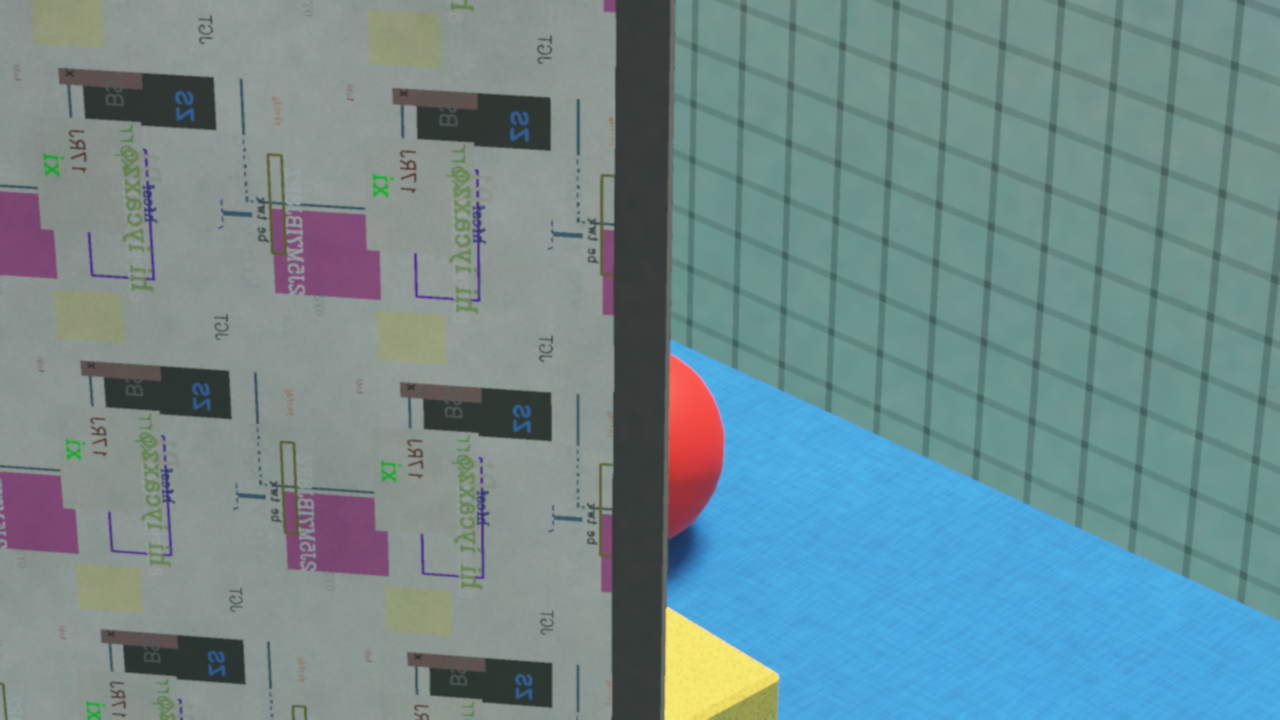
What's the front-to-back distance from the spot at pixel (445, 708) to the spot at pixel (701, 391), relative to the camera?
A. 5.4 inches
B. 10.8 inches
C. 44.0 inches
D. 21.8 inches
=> D
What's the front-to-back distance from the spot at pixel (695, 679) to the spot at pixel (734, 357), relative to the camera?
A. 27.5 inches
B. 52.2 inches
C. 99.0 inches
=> A
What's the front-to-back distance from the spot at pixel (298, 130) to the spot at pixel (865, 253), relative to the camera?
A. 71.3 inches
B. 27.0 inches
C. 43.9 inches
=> C
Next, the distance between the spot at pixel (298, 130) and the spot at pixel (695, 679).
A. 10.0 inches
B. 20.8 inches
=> B
